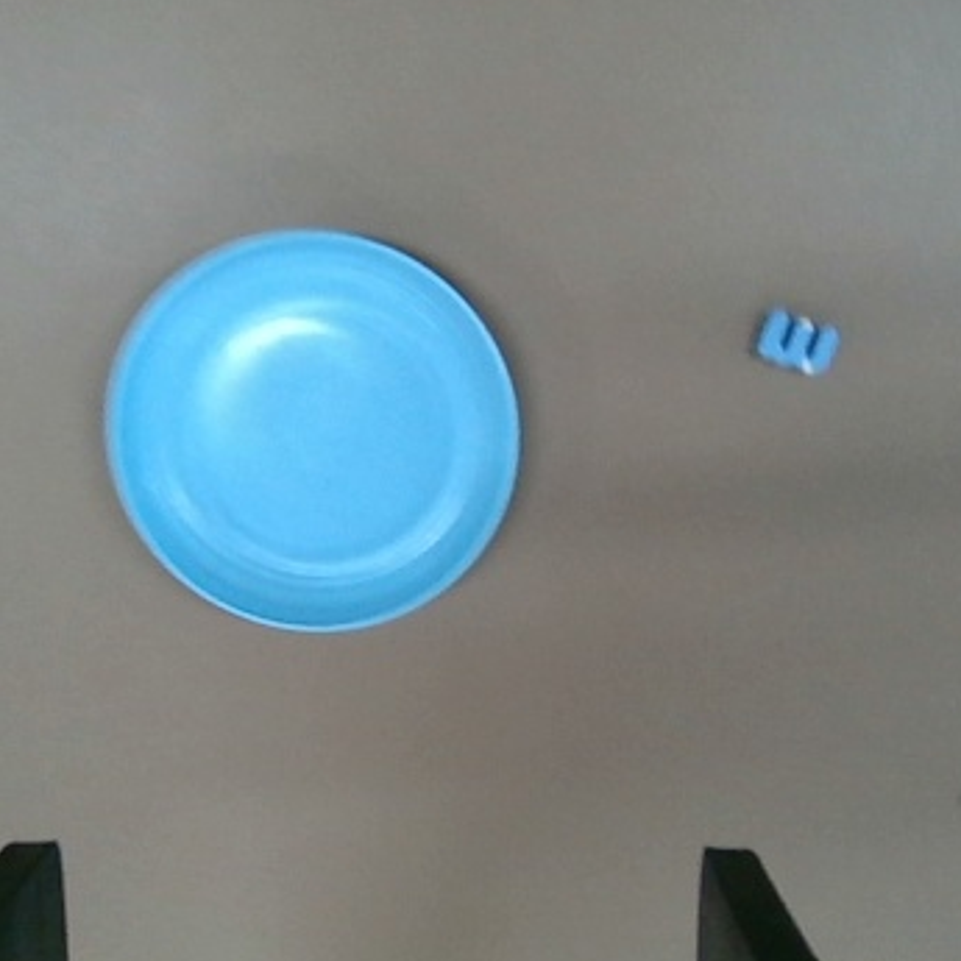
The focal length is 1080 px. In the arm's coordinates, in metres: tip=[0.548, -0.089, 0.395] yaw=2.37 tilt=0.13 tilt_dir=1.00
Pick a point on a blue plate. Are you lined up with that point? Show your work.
Blue plate: at (313, 419)
Spot straight below the gripper: (407, 457)
Error right in the image ≈ -0.047 m
Error up in the image ≈ 0.021 m
Image right, in the arm's axes = (cos(yaw), sin(yaw)) = (cos(2.37), sin(2.37)) = (-0.717, 0.697)
Image up, in the arm's axes = (-sin(yaw), cos(yaw)) = (-0.697, -0.717)
Move = error right × image right + error up × image up = -0.047 × (-0.717, 0.697) + 0.021 × (-0.697, -0.717) = (0.019, -0.048) m
Target = tip + move = (0.548, -0.089) + (0.019, -0.048) = (0.567, -0.137) m
Distance to move = √(0.019² + (-0.048)²) = 0.052 m
Lined up (within 0.02 m)? 0.052 ≥ 0.02, so no
